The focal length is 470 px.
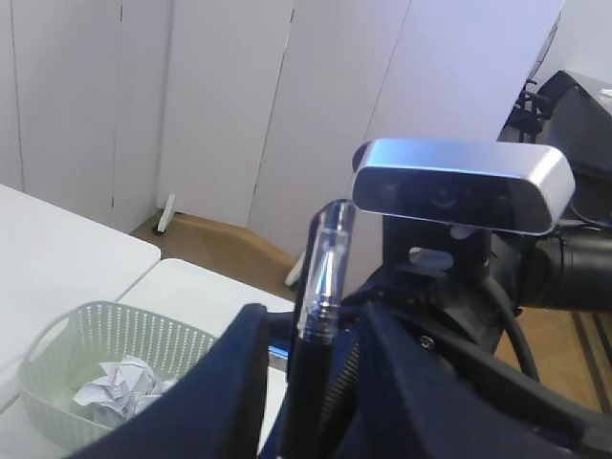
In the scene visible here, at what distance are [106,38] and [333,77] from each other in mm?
758

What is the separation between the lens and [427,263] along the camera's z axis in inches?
8.81

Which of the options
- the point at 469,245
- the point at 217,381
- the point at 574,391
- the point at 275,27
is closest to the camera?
the point at 217,381

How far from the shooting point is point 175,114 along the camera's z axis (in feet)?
6.416

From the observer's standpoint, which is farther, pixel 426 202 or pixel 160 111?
pixel 160 111

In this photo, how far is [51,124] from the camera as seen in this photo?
1348mm

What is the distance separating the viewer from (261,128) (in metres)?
1.930

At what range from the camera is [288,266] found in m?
2.151

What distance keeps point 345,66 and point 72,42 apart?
2.854ft

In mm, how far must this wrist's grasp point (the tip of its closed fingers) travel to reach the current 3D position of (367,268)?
1832

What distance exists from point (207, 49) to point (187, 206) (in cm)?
72.8

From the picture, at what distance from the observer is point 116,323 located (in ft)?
1.979

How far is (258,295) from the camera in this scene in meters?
0.824

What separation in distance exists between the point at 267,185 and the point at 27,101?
99.5cm

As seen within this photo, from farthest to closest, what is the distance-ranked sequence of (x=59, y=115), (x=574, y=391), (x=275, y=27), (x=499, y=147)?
(x=574, y=391)
(x=275, y=27)
(x=59, y=115)
(x=499, y=147)

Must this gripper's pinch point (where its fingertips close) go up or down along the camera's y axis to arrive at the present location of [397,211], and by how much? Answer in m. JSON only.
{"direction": "up", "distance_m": 0.033}

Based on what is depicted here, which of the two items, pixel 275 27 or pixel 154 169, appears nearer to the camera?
pixel 275 27

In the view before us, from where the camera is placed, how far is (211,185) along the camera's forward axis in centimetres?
211.2

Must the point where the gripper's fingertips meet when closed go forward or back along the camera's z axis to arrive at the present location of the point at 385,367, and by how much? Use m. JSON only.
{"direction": "back", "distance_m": 0.030}

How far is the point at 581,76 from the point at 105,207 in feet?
14.228

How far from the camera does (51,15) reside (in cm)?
121.1

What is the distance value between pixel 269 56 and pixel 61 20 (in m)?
0.736

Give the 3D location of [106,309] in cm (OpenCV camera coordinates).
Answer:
(-25.1, 11.9, 59.5)

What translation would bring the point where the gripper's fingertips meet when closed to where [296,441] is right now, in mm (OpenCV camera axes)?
(-5, 28, 4)

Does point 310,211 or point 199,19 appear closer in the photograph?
point 199,19

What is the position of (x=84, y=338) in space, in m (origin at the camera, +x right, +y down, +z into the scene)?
(-0.274, 0.154, 0.585)

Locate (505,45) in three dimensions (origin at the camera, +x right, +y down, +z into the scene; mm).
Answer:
(598, -509, 1429)
